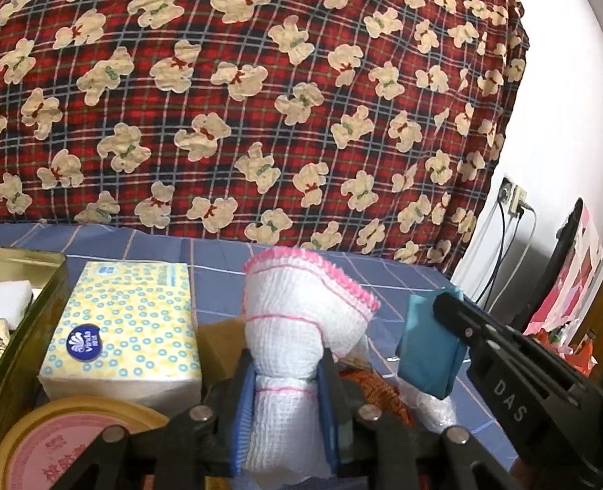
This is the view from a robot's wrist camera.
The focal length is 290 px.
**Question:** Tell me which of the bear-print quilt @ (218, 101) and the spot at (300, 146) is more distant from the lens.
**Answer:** The spot at (300, 146).

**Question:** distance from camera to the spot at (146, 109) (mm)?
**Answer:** 313 millimeters.

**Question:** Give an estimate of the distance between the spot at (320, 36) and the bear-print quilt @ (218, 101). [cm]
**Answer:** 18.4 centimeters.

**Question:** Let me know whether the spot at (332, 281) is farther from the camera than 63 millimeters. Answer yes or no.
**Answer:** Yes.

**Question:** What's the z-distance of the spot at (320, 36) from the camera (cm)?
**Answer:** 35.9 centimeters.

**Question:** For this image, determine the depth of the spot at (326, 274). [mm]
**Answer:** 117 millimeters.

